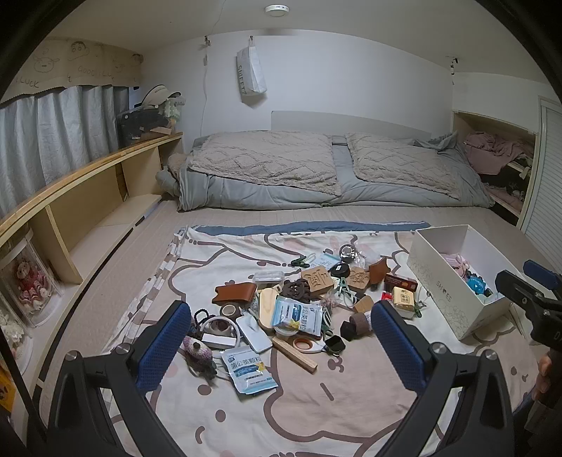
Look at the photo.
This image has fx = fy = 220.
I want to know how far the cartoon-print cloth at [316, 404] is from the camera. Tell me briefly. -> It's 26.4 centimeters away.
I want to know how far the brown leather pouch at [234, 293] is from the camera. Tell me briefly. -> It's 45.2 centimeters away.
I want to know how far the wooden stick at [295, 353] is from the camera. Tell me briefly. -> It's 33.9 centimeters away.
I want to know how far point [270, 334] is from the camera. Tell me briefly. -> It's 39.4 centimeters away.
I want to know how far point [149, 365] is from the camera. Tell me briefly. -> It's 6.2 centimeters away.
